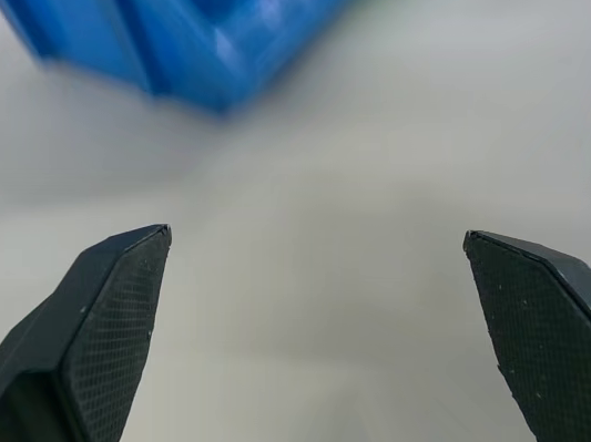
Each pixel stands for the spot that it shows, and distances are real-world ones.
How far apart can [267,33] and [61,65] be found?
0.160 meters

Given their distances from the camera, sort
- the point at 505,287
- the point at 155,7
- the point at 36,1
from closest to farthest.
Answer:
the point at 505,287
the point at 155,7
the point at 36,1

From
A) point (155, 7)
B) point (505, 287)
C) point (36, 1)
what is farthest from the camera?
point (36, 1)

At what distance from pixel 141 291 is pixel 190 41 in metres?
0.130

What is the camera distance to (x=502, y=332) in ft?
0.283

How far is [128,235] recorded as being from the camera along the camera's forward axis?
0.279 ft

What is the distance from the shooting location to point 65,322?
6.1 centimetres

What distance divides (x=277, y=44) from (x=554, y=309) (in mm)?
165

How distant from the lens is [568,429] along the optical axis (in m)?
0.066

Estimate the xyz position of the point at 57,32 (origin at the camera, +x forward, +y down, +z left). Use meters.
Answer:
(0.240, -0.106, 0.134)

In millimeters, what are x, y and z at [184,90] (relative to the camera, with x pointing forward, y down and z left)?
(212, -64, 54)

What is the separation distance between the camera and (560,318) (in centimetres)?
6.9

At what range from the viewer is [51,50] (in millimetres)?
260

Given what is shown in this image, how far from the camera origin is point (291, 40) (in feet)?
0.665

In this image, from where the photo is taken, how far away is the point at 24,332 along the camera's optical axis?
0.197 ft

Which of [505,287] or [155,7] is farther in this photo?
[155,7]

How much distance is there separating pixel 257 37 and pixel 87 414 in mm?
165

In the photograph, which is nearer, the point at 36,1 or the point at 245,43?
the point at 245,43

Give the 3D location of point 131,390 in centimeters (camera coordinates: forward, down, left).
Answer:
(7.6, 3.0, 2.9)

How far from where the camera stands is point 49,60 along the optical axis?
266 mm

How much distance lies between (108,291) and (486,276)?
2.92 inches

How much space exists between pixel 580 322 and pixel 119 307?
0.234 ft
